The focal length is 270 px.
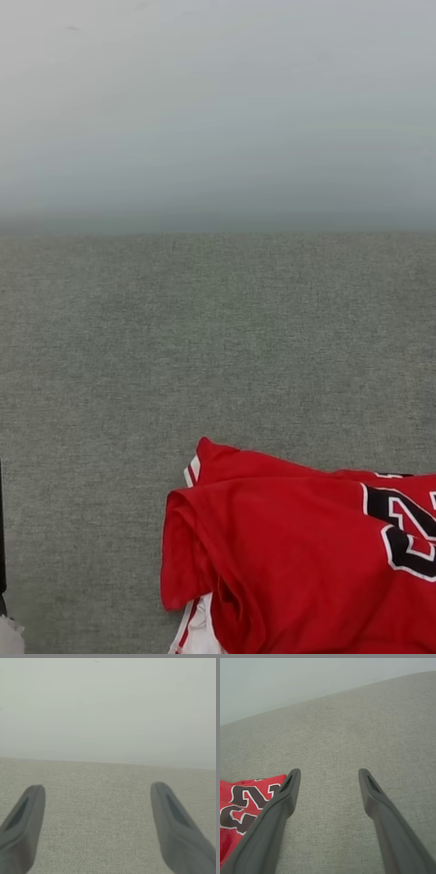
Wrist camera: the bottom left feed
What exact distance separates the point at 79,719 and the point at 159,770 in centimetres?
24.8

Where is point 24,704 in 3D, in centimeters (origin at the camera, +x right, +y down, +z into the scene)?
(-19.2, -14.2, 62.4)

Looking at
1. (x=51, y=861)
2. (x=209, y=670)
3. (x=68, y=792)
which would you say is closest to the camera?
(x=51, y=861)

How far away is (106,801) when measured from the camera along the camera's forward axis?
0.38 meters

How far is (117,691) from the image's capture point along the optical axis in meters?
0.61

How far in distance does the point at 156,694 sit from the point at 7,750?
1.274ft

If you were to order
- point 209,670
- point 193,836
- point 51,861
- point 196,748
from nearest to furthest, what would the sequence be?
point 193,836 < point 51,861 < point 209,670 < point 196,748

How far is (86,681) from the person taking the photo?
0.60m

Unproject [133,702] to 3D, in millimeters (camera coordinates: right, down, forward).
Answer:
(60, -147, 628)

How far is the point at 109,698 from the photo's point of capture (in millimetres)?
622

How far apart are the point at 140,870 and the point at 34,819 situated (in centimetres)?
21.6

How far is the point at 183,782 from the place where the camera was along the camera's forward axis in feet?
1.50

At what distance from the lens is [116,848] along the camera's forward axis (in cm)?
30.1

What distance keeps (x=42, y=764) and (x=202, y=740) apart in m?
0.41

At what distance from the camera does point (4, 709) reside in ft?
2.06

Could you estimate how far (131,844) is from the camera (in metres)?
0.31

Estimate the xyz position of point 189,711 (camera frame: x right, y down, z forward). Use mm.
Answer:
(192, -130, 640)

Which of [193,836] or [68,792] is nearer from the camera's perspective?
[193,836]

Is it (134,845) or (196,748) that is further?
(196,748)

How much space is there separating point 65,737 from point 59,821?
357 mm

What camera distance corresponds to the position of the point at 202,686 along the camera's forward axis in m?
0.61

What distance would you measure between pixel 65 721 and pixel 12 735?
0.444ft

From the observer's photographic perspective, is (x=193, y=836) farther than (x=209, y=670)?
No
